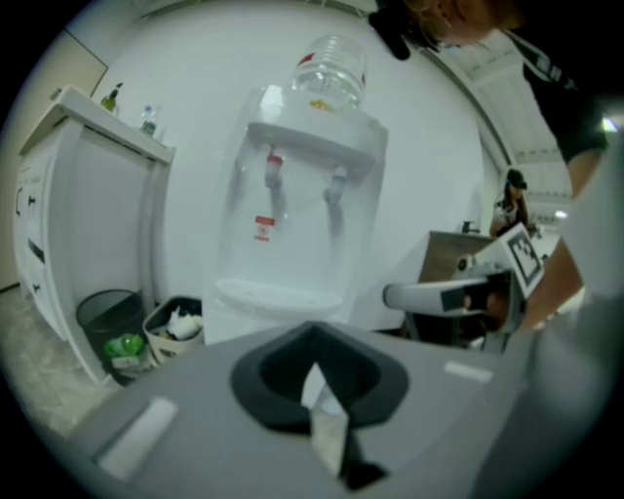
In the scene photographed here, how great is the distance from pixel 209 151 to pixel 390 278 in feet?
3.454

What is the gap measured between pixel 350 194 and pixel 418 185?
698 millimetres

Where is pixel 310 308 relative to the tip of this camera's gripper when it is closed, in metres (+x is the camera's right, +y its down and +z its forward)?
(-0.013, 0.051, 0.135)

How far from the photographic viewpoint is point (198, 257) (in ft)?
1.714

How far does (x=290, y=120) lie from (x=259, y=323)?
1.226ft

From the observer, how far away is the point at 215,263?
9.02 inches

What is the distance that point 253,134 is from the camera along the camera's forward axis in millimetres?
218

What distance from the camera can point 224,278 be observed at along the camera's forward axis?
250 mm

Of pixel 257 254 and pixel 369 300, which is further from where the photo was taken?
pixel 369 300

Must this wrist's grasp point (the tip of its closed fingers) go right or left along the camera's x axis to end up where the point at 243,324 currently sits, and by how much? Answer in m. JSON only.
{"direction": "left", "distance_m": 0.141}

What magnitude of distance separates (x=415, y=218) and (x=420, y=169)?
299mm

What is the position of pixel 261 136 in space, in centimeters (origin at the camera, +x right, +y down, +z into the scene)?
(-9.5, -20.7, 22.5)

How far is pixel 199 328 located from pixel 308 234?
47.7 centimetres

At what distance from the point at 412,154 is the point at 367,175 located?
0.706 meters

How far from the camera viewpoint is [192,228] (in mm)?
500

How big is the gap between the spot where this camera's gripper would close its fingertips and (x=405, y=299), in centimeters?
8.4

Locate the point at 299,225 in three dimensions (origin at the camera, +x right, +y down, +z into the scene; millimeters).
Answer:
(-26, -44, 276)

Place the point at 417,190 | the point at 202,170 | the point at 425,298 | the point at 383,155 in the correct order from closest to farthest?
the point at 425,298 < the point at 383,155 < the point at 202,170 < the point at 417,190

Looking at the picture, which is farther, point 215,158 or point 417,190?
point 417,190

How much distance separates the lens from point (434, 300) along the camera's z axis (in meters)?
0.109

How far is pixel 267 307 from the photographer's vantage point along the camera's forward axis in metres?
0.225

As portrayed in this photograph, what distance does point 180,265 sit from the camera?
1.669 feet

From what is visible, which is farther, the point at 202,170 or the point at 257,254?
the point at 202,170

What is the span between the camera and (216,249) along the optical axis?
22.6 centimetres

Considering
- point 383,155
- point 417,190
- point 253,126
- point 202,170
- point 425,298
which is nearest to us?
point 425,298

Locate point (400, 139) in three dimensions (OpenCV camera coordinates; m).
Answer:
(0.472, -0.595, 0.623)

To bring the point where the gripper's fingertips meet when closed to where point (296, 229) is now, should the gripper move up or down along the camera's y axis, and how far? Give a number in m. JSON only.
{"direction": "up", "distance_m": 0.090}
